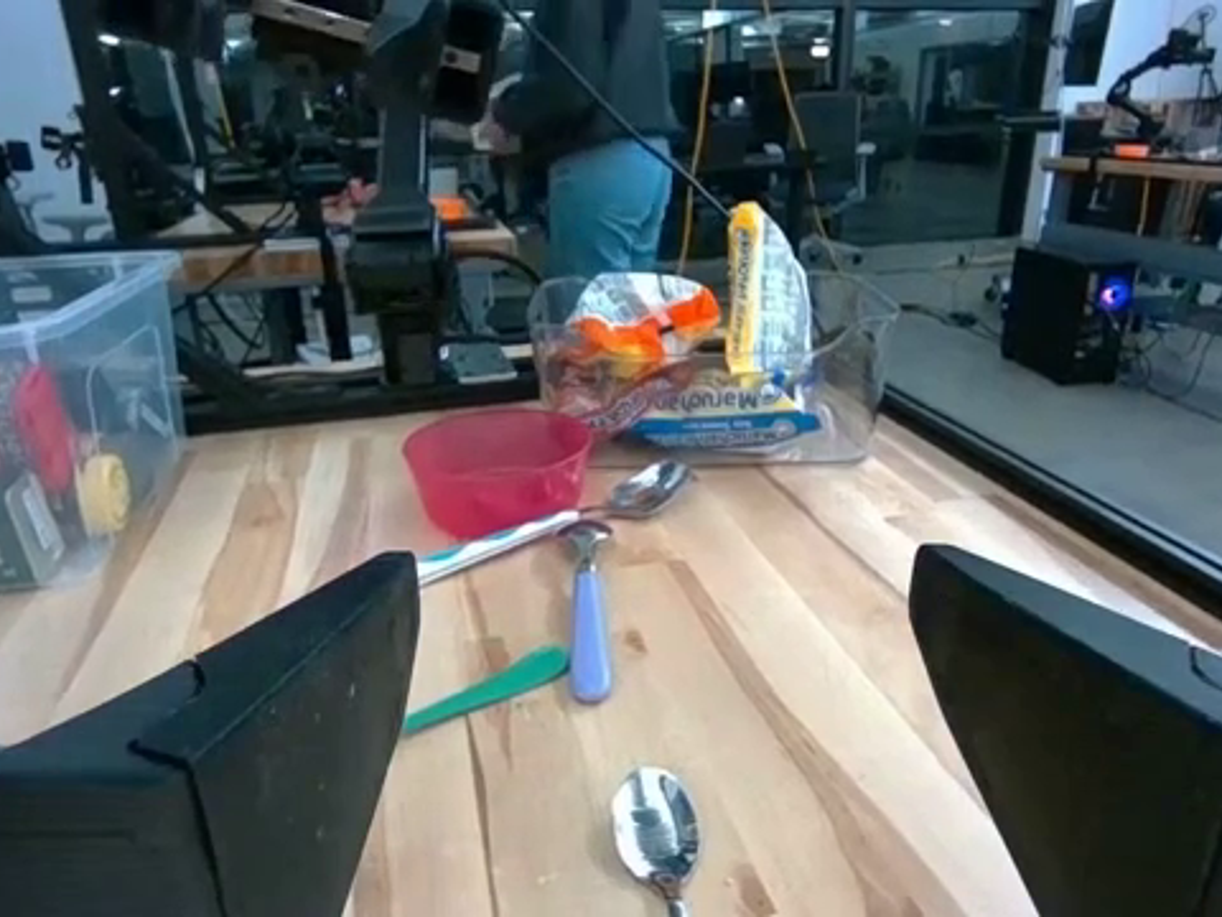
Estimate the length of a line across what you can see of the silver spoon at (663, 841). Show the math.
Real size ≈ 2.9 cm
Edge pixels: (616, 846), (699, 838)
Size in pixels = √((699 − 616)² + (846 − 838)²) = 83 px
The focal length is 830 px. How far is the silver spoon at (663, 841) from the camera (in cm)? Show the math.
Distance = focal length × real size / size in pixels = 830 × 2.9 / 83 = 29.0 cm
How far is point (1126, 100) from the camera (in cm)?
342.8
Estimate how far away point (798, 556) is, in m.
0.472
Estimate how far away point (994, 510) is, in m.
0.515
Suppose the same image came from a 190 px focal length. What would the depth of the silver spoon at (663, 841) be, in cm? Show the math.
Distance = focal length × real size / size in pixels = 190 × 2.9 / 83 = 6.6 cm
